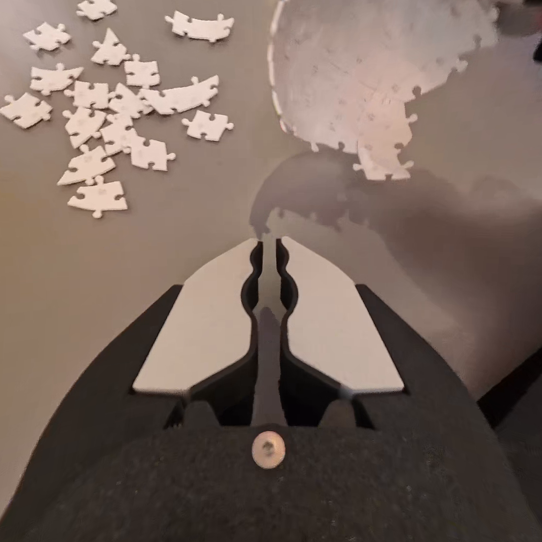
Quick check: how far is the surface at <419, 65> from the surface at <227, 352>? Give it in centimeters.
21.0 centimeters
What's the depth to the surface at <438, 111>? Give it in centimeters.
25.4 centimeters
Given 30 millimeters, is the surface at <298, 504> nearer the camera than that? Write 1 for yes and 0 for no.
0
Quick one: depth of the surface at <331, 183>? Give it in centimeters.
22.0 centimeters
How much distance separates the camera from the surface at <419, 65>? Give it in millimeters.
168 millimeters
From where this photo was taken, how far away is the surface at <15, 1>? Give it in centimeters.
24.9 centimeters
